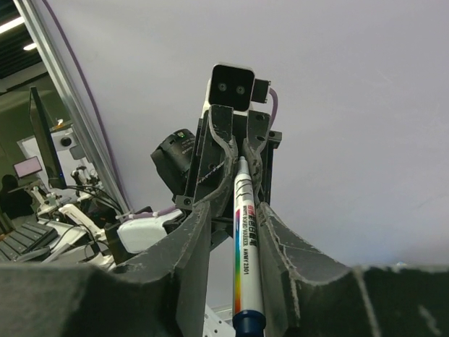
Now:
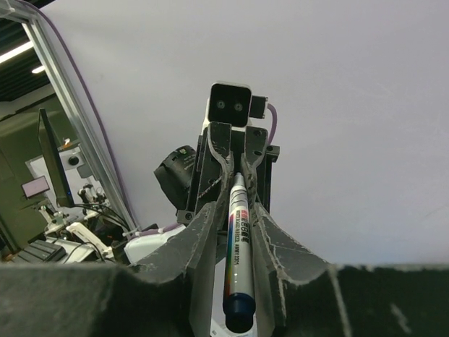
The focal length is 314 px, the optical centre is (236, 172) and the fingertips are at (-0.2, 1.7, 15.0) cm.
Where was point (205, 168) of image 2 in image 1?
[205, 153]
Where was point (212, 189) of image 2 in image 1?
[213, 175]
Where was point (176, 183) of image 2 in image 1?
[174, 167]
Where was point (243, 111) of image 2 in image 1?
[245, 94]
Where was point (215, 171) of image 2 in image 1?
[216, 155]
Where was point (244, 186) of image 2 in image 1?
[248, 173]
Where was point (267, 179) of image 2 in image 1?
[268, 166]
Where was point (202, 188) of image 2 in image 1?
[202, 173]
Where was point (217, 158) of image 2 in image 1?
[219, 142]
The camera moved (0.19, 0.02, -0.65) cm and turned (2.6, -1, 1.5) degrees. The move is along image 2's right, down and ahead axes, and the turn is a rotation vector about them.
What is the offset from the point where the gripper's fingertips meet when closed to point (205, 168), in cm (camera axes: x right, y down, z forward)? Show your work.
In image 1: (205, 153)
Lens distortion: small
Corrected for the turn = (205, 153) rotated by (-2.6, 1, -1.5) degrees = (210, 168)
Parallax in x = 210 - 205 = 5 px, too small to triangulate
Depth ~ 27.6 cm
Right of the camera = (x - centre x) * depth / focal length = (205 - 236) * 27.6 / 314 = -2.7 cm
Down from the camera = (y - centre y) * depth / focal length = (168 - 172) * 27.6 / 314 = -0.4 cm
From the fingertips = (right, down, depth) - fingertips = (-2.7, -0.4, 27.6) - (-0.2, 1.7, 15.0) = (-2.5, -2.1, 12.6) cm
Between the fingers? no
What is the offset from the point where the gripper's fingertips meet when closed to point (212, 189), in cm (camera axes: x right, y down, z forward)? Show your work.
In image 1: (213, 175)
Lens distortion: small
Corrected for the turn = (213, 175) rotated by (-2.6, 1, -1.5) degrees = (219, 190)
Parallax in x = 219 - 212 = 7 px, too small to triangulate
Depth ~ 25.6 cm
Right of the camera = (x - centre x) * depth / focal length = (212 - 236) * 25.6 / 314 = -2.0 cm
Down from the camera = (y - centre y) * depth / focal length = (189 - 172) * 25.6 / 314 = 1.4 cm
From the fingertips = (right, down, depth) - fingertips = (-2.0, 1.4, 25.6) - (-0.2, 1.7, 15.0) = (-1.8, -0.3, 10.6) cm
Between the fingers? no
